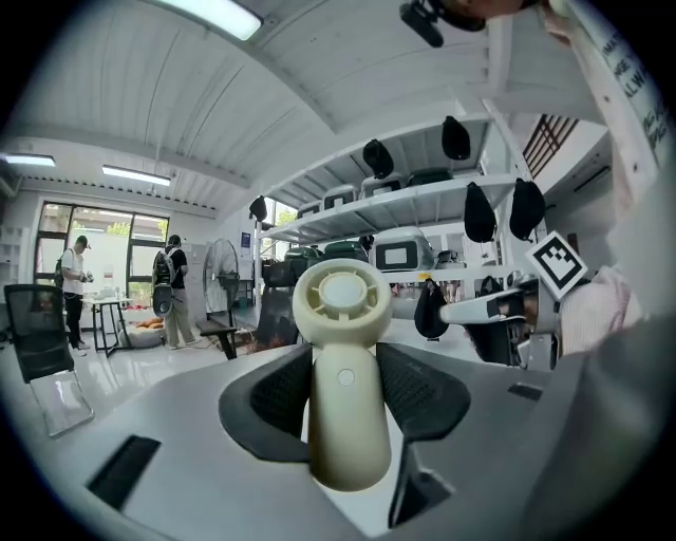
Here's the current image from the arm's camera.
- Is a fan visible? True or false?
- True
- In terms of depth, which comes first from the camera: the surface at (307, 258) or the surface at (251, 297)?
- The surface at (307, 258)
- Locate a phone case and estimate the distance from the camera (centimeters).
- I can't tell, because I don't see any phone case.
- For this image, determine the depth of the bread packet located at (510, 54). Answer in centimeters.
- I'd need a view that shows the bread packet, and this one doesn't.
